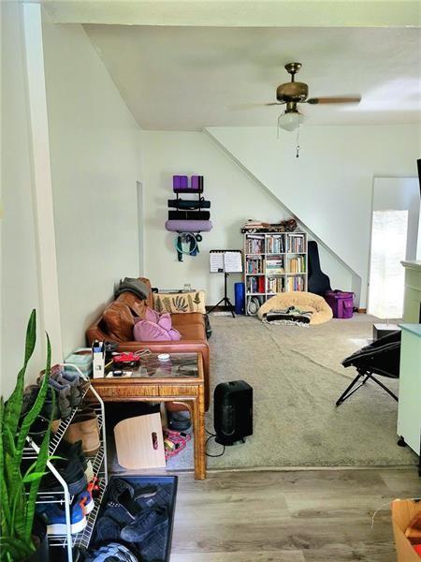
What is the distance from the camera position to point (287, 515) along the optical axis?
5.99 ft

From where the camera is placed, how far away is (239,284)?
601cm

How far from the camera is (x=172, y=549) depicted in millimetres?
1646

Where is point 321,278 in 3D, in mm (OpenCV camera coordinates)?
(1806, -38, 6086)

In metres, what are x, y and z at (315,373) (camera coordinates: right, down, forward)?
(1.01, 0.89, 3.59)

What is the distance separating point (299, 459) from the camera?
7.39ft

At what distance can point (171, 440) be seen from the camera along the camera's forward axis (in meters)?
2.42

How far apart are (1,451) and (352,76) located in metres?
4.03

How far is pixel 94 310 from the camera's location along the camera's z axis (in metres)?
2.99

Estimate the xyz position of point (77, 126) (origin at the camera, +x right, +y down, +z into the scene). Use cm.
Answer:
(-91, -105, 254)

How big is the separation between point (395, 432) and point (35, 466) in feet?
7.49

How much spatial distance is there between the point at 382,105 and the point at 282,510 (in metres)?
4.61

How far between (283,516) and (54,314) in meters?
1.57

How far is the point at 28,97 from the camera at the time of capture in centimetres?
185

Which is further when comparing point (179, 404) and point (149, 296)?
point (149, 296)

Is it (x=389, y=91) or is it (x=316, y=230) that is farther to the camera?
(x=316, y=230)

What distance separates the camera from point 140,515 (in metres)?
1.79

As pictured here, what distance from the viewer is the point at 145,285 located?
4266 millimetres

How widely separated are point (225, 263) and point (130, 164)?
205 cm

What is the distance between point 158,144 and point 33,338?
201 inches

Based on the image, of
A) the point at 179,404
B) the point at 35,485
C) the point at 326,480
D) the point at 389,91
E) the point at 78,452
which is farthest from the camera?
the point at 389,91

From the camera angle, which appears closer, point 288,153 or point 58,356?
point 58,356

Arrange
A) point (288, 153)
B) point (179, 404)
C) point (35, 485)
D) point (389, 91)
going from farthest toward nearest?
point (288, 153)
point (389, 91)
point (179, 404)
point (35, 485)
